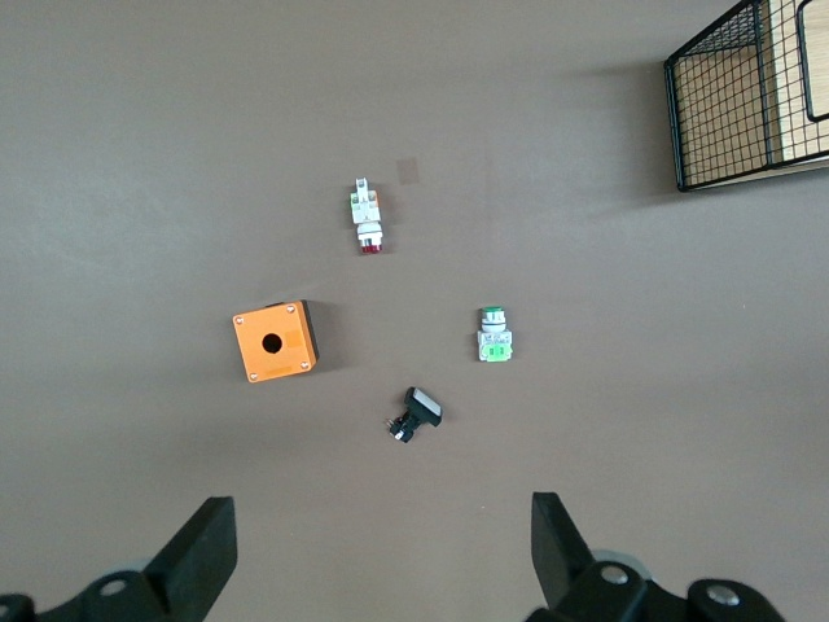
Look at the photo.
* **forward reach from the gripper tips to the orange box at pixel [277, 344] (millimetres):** 392
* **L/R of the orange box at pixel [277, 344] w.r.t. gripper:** left
